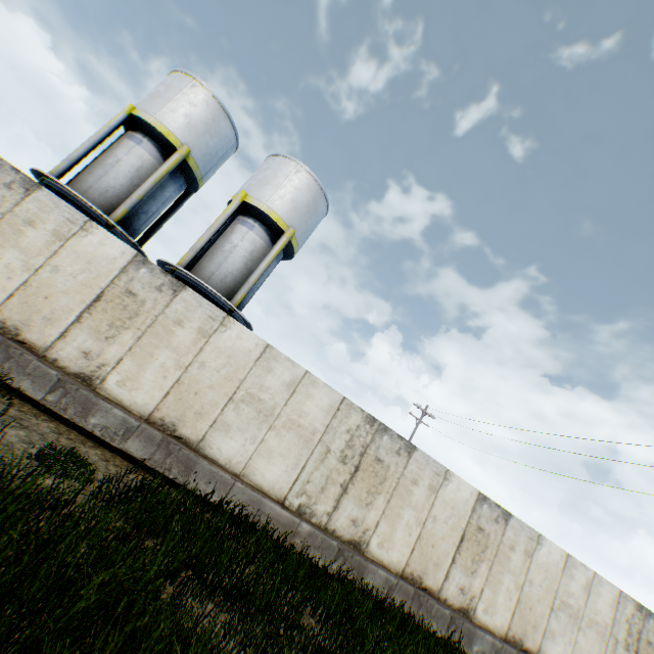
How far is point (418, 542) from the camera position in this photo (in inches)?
338

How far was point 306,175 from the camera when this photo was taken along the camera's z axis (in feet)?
51.3

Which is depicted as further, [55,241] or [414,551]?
[414,551]

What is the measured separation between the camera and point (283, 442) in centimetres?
795

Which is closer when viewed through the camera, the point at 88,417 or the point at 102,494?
the point at 102,494

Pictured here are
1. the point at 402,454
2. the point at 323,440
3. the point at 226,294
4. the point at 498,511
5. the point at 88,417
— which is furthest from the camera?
the point at 226,294

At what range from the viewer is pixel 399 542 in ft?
27.7

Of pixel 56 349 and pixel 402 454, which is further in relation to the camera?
pixel 402 454

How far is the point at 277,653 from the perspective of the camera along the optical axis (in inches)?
159

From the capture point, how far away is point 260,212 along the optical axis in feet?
48.5

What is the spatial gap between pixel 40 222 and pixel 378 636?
1101 centimetres

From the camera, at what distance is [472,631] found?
8617 millimetres

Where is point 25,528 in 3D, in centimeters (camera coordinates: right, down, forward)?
(-324, 216, 350)

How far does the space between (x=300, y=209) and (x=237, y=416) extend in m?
11.0

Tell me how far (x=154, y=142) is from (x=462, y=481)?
57.4 ft

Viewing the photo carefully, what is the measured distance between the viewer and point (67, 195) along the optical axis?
12344mm

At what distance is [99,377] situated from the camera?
23.0 ft

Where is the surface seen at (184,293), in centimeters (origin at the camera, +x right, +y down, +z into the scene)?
(-340, -79, 779)

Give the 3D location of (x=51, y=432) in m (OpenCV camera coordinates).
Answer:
(-5.15, 1.98, 6.11)

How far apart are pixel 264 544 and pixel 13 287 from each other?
729 cm

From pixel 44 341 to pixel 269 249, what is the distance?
9939 mm

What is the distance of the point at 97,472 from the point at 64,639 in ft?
13.3

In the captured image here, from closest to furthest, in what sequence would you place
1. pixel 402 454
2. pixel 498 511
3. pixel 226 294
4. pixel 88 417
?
pixel 88 417
pixel 402 454
pixel 498 511
pixel 226 294
